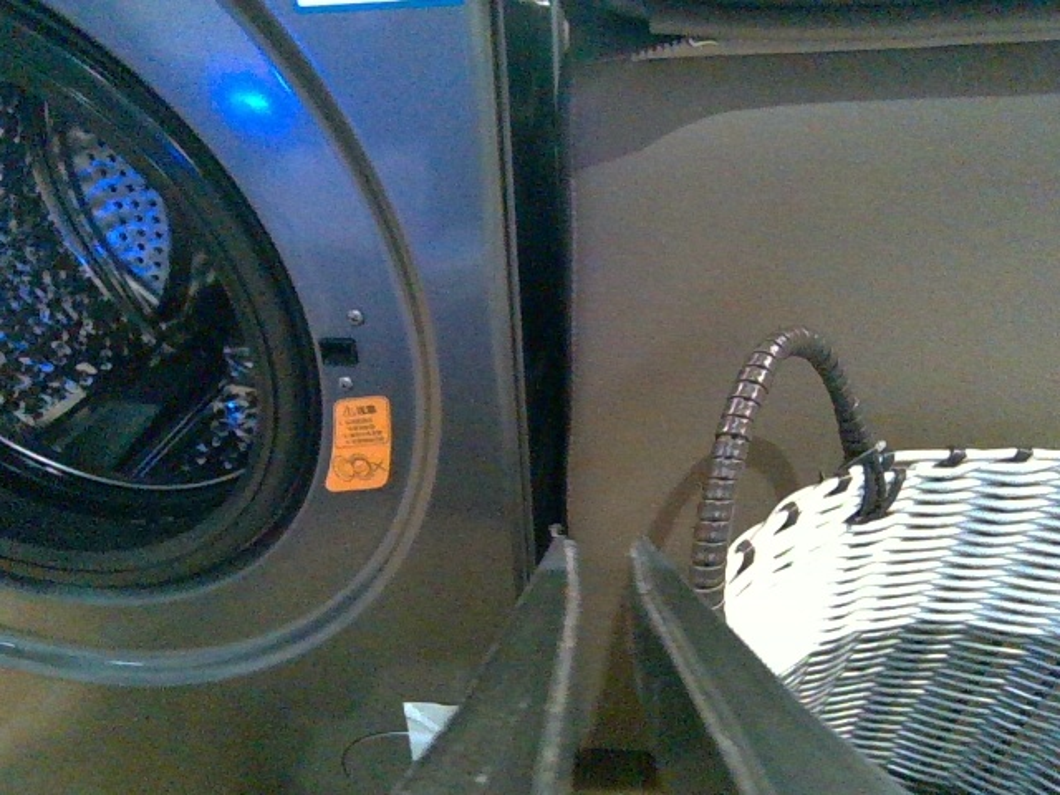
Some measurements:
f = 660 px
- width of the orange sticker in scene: 3.2 cm
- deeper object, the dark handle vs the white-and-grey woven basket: the white-and-grey woven basket
